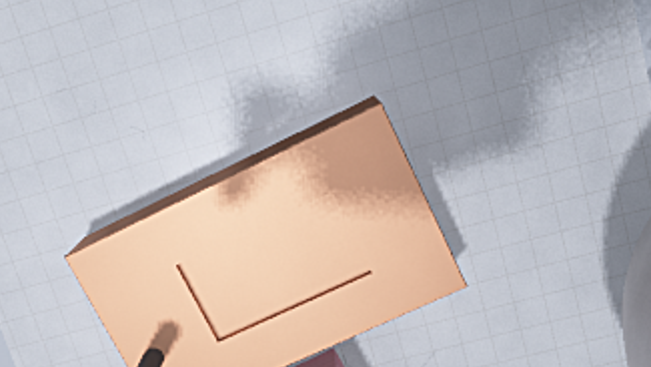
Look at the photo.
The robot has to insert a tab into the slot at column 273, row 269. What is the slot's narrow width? 3.4 centimeters
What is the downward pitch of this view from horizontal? 78 deg
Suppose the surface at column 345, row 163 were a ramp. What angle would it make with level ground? 0 deg
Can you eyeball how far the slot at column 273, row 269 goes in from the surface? 0.3 centimeters
